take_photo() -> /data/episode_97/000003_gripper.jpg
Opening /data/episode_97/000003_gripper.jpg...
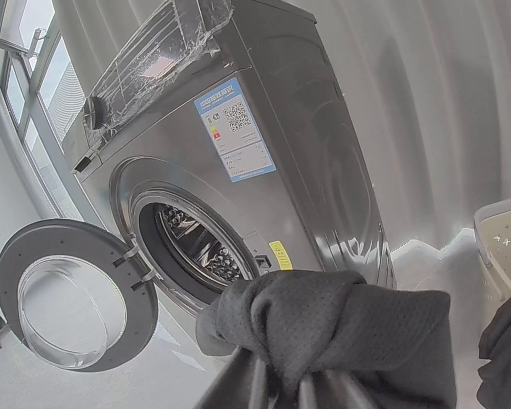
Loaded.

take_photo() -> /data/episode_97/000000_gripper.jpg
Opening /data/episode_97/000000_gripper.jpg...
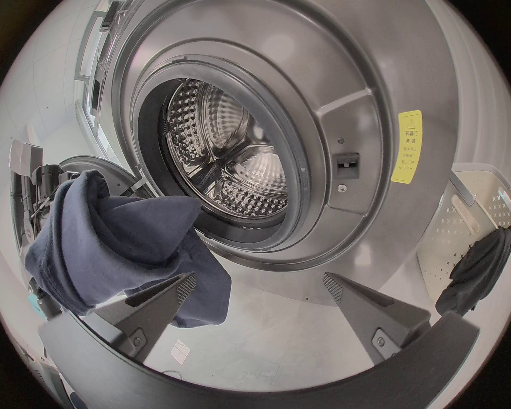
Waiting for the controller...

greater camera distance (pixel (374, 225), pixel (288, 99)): pixel (374, 225)
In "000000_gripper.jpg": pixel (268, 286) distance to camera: 0.41 metres
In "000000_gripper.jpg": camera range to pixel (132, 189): 0.25 metres
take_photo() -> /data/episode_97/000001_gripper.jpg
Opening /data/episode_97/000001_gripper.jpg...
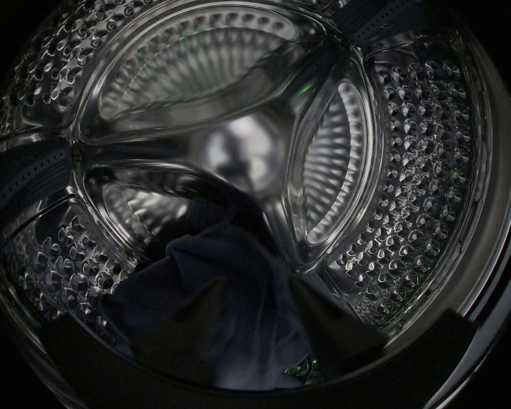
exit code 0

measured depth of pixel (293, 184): 0.17 metres
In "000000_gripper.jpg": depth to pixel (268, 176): 0.50 metres
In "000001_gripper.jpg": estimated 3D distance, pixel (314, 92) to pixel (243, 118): 0.10 metres
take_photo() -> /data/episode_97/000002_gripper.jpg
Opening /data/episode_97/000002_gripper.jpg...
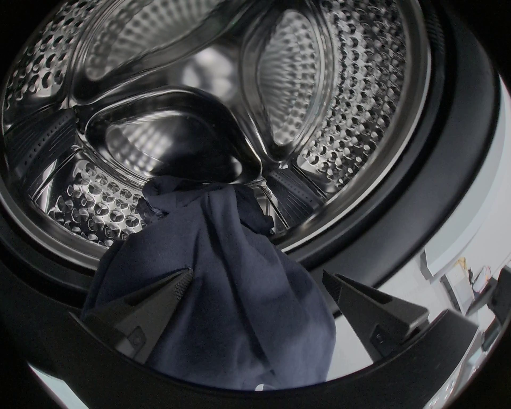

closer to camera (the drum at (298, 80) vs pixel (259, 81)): pixel (259, 81)
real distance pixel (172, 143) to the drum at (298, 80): 0.28 metres
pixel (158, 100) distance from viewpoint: 0.16 metres
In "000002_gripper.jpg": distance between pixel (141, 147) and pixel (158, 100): 0.09 metres
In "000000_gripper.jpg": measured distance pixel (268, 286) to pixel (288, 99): 0.47 metres
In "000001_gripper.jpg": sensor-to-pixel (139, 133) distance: 0.12 metres
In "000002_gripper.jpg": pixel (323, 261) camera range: 0.11 metres
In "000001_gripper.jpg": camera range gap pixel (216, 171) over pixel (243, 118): 0.02 metres
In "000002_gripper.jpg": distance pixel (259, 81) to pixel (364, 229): 0.26 metres
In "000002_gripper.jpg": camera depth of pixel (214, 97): 0.18 metres
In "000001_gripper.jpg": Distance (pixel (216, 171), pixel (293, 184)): 0.10 metres
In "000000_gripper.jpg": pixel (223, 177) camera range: 0.56 metres
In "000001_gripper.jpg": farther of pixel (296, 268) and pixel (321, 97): pixel (296, 268)
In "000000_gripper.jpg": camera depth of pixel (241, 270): 0.38 metres
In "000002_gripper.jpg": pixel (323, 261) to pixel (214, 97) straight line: 0.27 metres
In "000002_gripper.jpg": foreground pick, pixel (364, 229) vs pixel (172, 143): pixel (364, 229)
